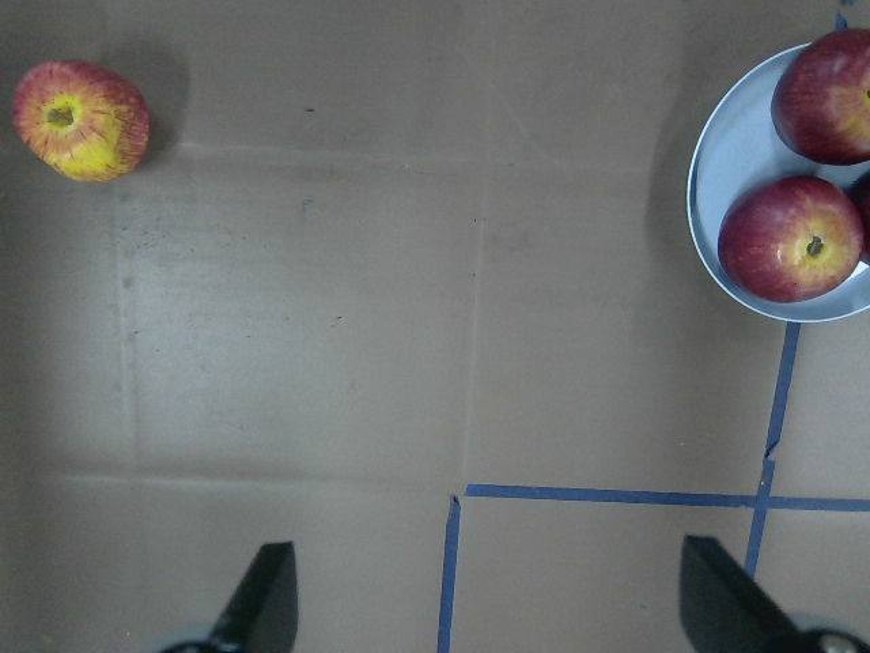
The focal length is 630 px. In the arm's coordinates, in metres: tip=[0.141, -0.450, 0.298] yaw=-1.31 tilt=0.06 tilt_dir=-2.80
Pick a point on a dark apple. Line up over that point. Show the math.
Dark apple: pixel (793, 231)
Where the gripper would land: (454, 346)
Offset right in the picture ≈ 0.202 m
Offset up in the picture ≈ 0.079 m
Picture right, in the arm's axes = (cos(yaw), sin(yaw)) = (cos(-1.31), sin(-1.31)) = (0.258, -0.966)
Picture up, in the arm's axes = (-sin(yaw), cos(yaw)) = (0.966, 0.258)
Move = offset right * picture right + offset up * picture up = 0.202 * (0.258, -0.966) + 0.079 * (0.966, 0.258) = (0.128, -0.175) m
Goal = tip + move = (0.141, -0.450) + (0.128, -0.175) = (0.269, -0.625) m
Length of the move = sqrt(0.128^2 + (-0.175)^2) = 0.217 m
Lined up to begin with (within 0.02 m)? 0.217 >= 0.02, so no
